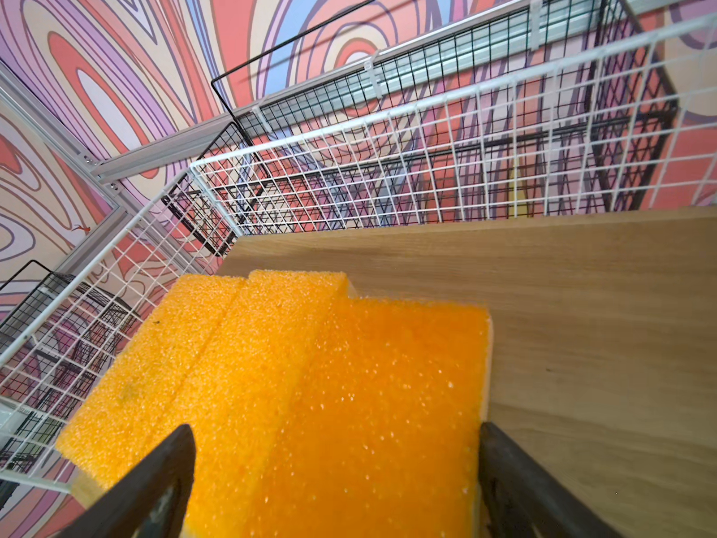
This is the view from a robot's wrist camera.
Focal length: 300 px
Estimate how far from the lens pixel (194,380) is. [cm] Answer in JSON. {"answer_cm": 14.6}
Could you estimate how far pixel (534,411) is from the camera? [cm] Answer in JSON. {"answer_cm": 11.1}
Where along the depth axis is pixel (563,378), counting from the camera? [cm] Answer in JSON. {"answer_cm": 11.4}
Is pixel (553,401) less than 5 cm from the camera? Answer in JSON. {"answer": false}
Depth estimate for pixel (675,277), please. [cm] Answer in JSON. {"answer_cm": 12.5}
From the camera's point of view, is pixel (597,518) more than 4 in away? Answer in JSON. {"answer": false}
